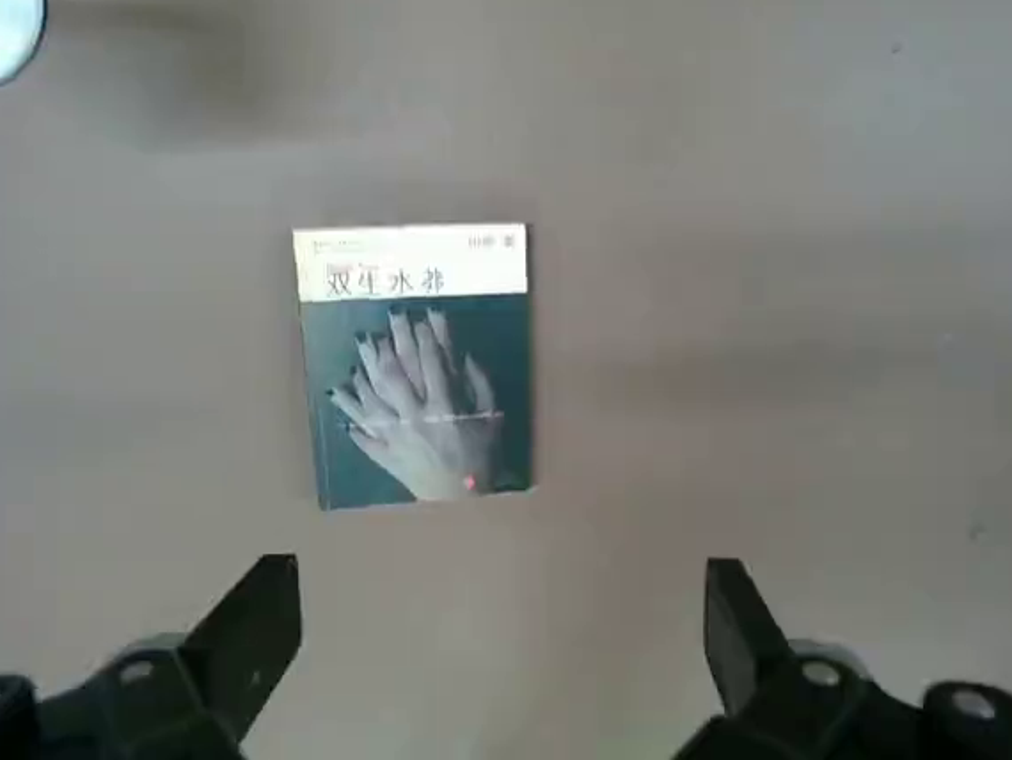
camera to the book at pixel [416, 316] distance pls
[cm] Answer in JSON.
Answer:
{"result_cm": 50.5}
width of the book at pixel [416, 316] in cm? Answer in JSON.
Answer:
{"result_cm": 16.4}
